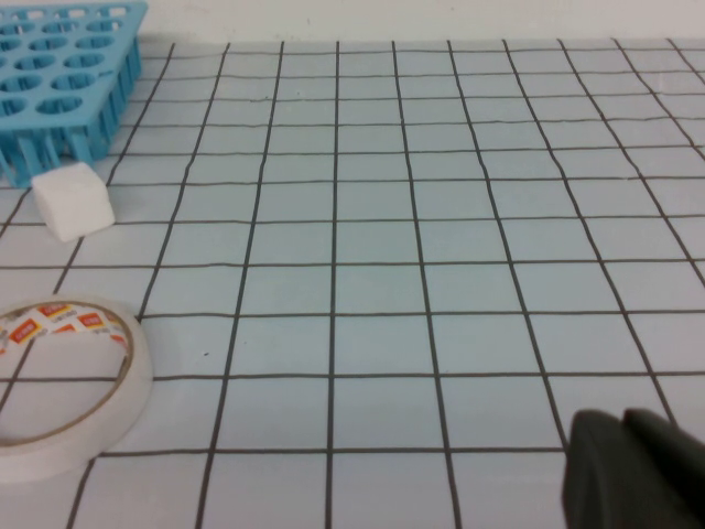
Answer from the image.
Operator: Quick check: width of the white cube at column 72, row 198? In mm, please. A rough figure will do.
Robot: 36
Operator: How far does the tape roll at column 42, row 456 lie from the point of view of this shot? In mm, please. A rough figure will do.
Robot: 245
